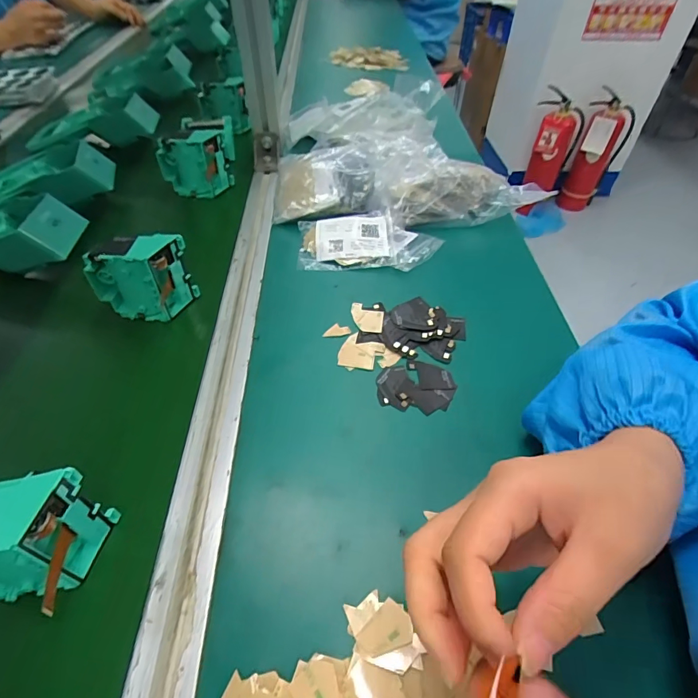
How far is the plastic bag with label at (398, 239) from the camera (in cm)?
47.0
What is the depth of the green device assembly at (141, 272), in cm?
39.0
